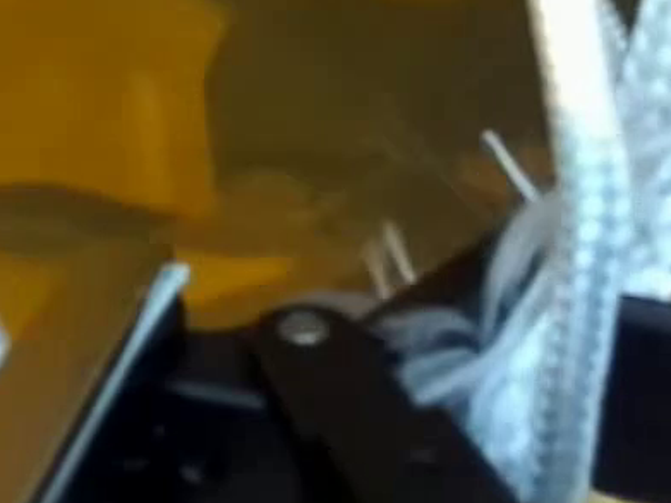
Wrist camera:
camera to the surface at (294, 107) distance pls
The camera sees the surface at (294, 107) at a depth of 7.1 inches.
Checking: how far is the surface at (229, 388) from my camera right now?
Seen from the camera, the surface at (229, 388) lies at a depth of 4.9 inches.
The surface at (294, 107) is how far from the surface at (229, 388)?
As the crow flies, the surface at (229, 388) to the surface at (294, 107) is 2.5 inches.
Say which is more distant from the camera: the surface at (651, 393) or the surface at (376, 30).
Of the surface at (651, 393) and the surface at (376, 30), the more remote from the camera is the surface at (376, 30).
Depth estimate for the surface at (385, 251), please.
The surface at (385, 251) appears at a camera distance of 7.6 inches.
